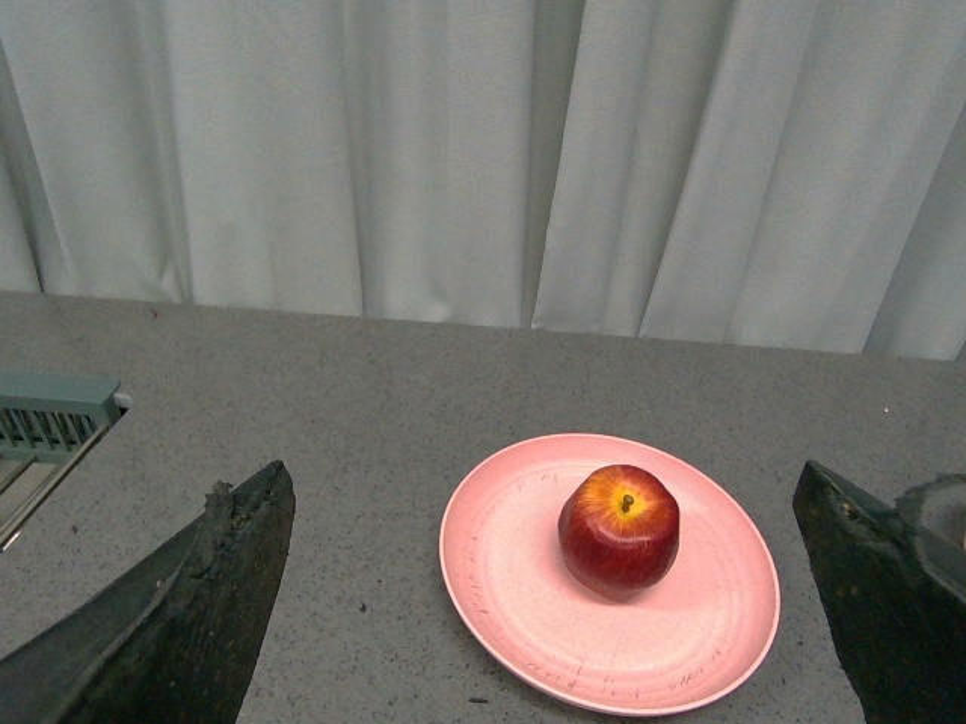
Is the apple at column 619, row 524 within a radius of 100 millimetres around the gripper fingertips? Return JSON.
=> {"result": false}
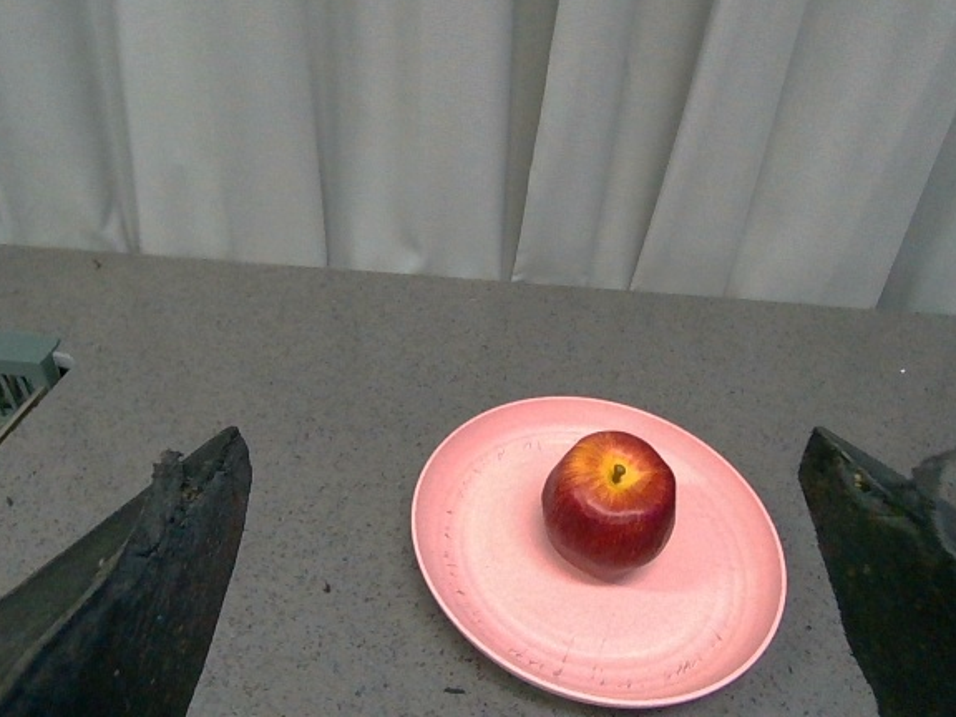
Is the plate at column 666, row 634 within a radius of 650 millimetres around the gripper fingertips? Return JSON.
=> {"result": true}
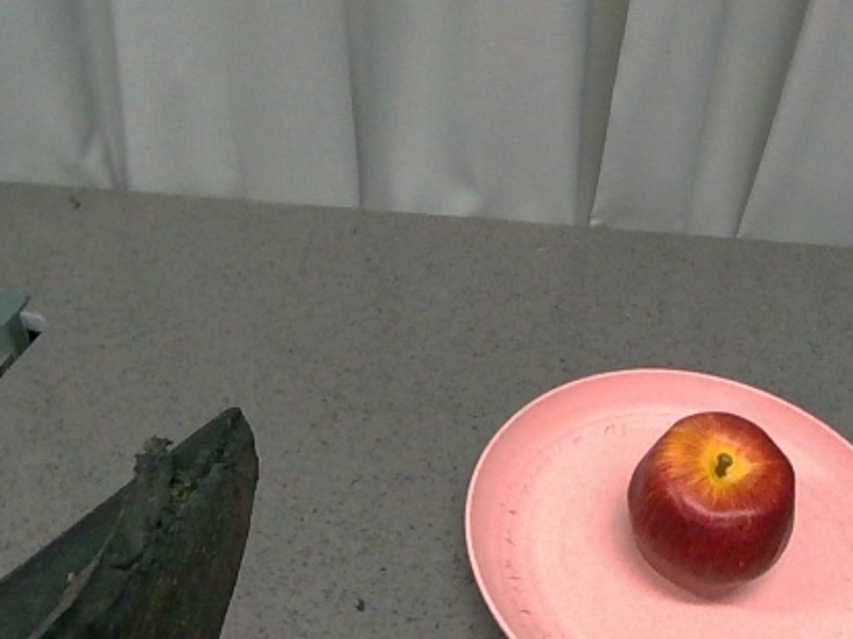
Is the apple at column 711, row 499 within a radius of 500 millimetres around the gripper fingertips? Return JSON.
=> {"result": true}
